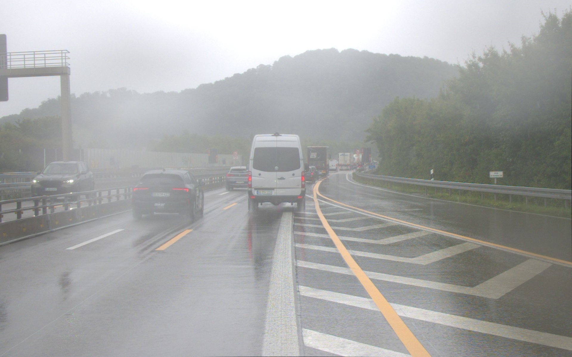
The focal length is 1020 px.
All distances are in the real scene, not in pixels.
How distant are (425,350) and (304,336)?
3.91 feet

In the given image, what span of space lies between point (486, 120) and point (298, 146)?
24.6 m

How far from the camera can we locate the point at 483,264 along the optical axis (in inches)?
1613

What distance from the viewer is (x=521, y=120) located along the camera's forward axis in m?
48.5

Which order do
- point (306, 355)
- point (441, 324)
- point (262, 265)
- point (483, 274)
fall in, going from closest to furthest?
point (306, 355) → point (441, 324) → point (262, 265) → point (483, 274)

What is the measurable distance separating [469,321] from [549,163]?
1468 inches

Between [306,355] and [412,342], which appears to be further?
[412,342]

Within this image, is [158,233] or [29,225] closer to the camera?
[29,225]

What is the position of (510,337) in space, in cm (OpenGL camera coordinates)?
(205, -146, -924)

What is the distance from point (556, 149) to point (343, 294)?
34910 millimetres

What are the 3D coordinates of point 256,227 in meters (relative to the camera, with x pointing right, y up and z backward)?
(-0.90, -1.74, -33.72)

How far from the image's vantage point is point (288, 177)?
33.7 metres

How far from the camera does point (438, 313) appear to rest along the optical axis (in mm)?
10696

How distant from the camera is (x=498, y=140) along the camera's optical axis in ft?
180

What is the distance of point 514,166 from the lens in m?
50.6

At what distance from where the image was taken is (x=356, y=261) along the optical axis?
16598mm

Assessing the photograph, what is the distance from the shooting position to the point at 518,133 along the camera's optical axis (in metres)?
48.7

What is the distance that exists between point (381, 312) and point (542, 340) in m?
2.26

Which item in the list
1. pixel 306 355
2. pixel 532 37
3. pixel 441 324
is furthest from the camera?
pixel 532 37

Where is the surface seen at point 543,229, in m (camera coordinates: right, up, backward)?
(10.38, -2.17, -40.80)

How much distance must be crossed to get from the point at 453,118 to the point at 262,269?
3858 centimetres

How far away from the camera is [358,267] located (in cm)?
1545
